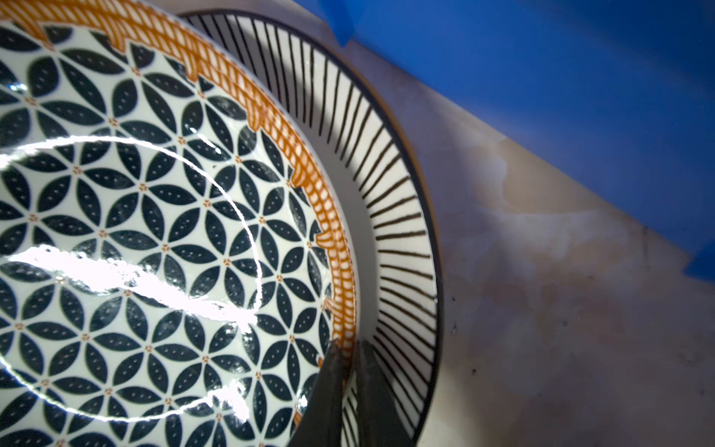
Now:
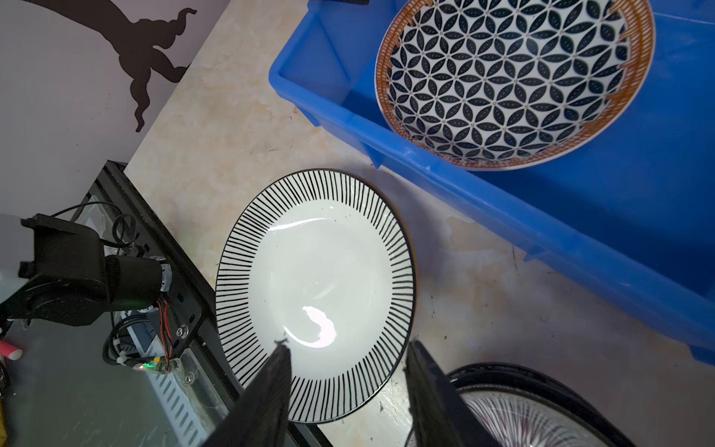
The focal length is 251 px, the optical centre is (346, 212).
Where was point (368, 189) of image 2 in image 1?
[325, 67]
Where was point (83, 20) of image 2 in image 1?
out of view
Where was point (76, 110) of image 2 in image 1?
out of view
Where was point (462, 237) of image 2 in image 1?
[529, 184]
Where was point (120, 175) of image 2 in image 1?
out of view
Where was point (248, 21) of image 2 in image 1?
out of view
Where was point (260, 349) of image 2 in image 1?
hidden
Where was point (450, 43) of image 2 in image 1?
out of view
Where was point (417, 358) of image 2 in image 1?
on the gripper
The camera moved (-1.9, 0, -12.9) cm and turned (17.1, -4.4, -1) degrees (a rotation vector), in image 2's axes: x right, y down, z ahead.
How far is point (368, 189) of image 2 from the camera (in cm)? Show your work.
In image 1: (325, 67)
Lens distortion: small, but non-square pixels can throw off triangulation
Estimated depth ≈ 22.7 cm
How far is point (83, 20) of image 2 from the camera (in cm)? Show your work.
In image 1: out of view, so can't triangulate
Estimated depth ≈ 39.7 cm
